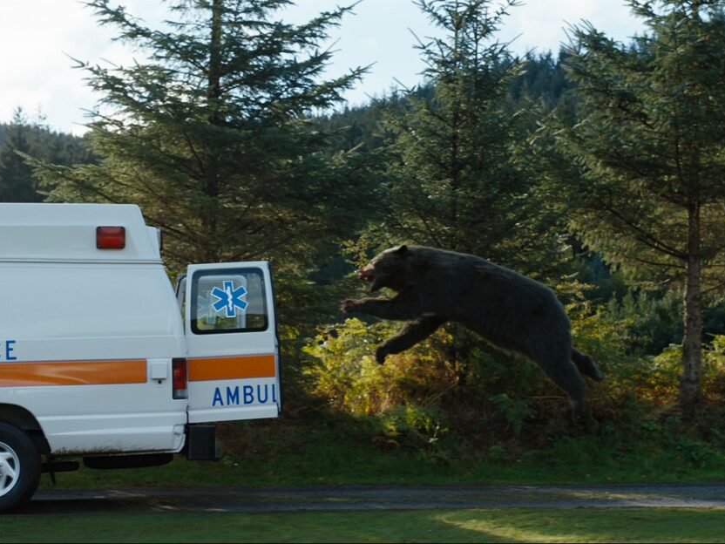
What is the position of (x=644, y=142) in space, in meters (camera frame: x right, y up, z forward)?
(4.56, 2.09, 15.81)

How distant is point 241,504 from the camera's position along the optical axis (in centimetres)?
1125

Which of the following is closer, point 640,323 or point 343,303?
point 343,303

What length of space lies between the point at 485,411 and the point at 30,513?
7932 mm

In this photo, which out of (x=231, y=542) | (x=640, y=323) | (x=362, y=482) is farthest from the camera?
(x=640, y=323)

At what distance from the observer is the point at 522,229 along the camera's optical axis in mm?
15739

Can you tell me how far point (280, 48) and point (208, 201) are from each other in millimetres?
2952

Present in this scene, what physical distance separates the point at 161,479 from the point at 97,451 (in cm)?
371

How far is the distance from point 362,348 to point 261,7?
19.2ft

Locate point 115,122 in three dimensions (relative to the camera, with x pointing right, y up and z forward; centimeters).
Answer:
(-386, 233, 1508)

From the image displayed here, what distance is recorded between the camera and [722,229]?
16731mm

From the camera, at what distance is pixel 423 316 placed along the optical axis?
413 inches

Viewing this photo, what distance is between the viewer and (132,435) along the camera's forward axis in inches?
379

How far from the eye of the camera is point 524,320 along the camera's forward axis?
1061cm

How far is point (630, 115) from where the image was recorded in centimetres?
1640

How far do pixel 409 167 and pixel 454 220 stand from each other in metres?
1.23

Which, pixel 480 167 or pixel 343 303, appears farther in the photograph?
pixel 480 167

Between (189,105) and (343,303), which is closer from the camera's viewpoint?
(343,303)

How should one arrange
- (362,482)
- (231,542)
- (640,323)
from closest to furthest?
(231,542), (362,482), (640,323)

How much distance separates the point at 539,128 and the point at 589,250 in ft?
7.65

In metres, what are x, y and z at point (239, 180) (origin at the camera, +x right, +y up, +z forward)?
(-1.93, 1.44, 15.16)

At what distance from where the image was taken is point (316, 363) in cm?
1559

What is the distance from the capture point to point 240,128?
15.3 m
